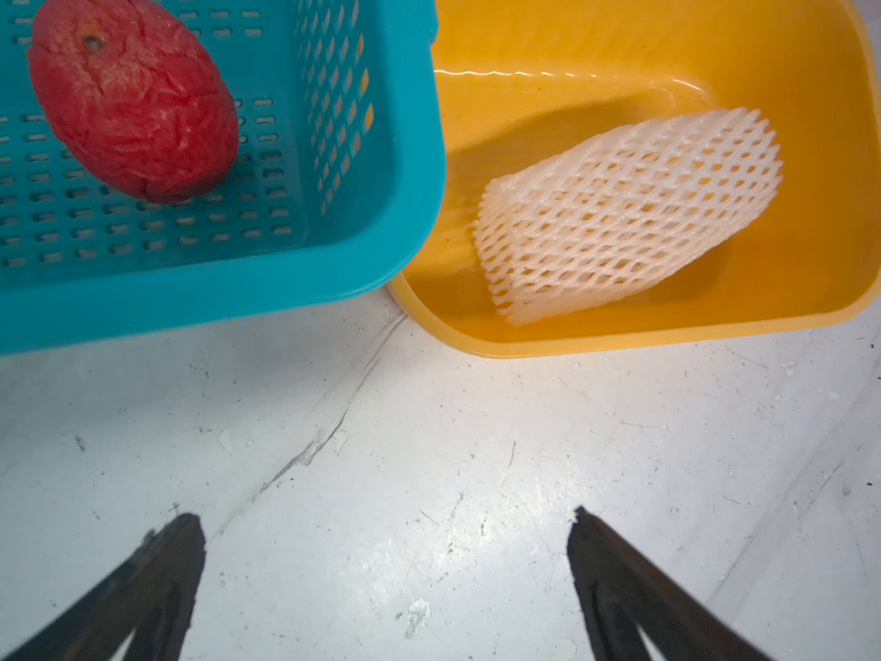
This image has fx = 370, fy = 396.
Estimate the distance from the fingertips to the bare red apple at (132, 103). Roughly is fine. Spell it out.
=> fifteen centimetres
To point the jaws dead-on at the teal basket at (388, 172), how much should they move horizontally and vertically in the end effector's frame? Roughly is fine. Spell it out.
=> left zero centimetres and up eight centimetres
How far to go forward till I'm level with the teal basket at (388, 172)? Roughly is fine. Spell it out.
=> four centimetres
